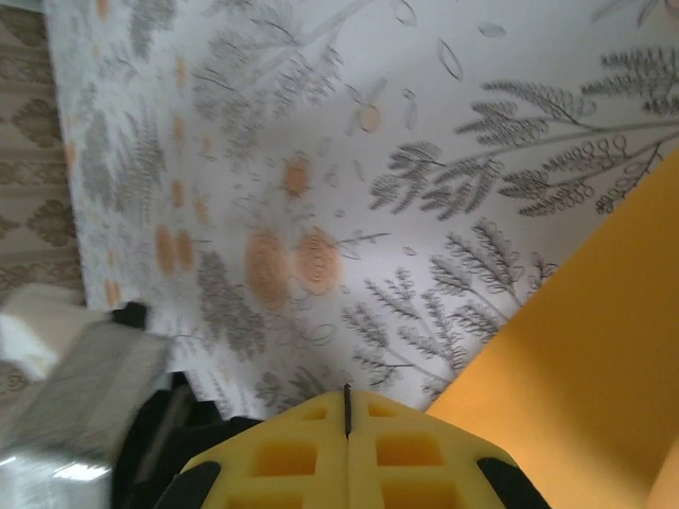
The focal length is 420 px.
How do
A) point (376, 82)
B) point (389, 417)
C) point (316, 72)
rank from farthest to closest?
point (316, 72)
point (376, 82)
point (389, 417)

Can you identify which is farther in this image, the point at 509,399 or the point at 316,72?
the point at 316,72

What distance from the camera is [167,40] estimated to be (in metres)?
0.266

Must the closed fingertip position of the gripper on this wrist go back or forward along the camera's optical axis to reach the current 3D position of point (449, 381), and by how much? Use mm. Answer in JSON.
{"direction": "forward", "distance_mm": 40}

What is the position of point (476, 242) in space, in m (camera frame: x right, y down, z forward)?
(0.039, -0.003, 0.120)

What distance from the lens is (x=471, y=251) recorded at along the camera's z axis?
12.1 cm

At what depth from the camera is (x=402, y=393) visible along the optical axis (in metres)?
0.150

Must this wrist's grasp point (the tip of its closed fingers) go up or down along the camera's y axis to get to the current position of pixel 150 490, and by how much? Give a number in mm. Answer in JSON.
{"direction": "down", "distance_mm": 44}

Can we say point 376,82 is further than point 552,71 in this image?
Yes

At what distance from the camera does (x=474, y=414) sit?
12.0 centimetres

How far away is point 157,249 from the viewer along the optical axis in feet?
1.086

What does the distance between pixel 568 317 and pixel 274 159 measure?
14.0cm

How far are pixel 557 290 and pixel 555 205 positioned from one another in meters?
0.021

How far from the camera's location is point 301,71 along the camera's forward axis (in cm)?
16.9

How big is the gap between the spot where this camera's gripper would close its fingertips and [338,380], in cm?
8.5

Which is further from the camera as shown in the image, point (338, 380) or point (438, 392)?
point (338, 380)

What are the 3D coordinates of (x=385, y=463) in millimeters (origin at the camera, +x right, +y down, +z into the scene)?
(8, 37, 73)

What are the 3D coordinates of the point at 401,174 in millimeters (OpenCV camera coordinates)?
(19, -26, 137)

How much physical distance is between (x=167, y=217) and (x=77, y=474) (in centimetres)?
22.7

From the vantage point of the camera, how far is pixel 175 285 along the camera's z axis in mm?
310

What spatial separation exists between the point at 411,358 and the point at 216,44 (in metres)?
0.188

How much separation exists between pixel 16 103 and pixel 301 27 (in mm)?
599

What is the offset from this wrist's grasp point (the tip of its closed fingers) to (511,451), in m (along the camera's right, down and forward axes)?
(0.045, 0.018, 0.018)

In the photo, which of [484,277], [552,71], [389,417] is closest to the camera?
[389,417]

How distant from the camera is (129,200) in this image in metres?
0.372

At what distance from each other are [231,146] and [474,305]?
0.155 m

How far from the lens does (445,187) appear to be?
12.6 centimetres
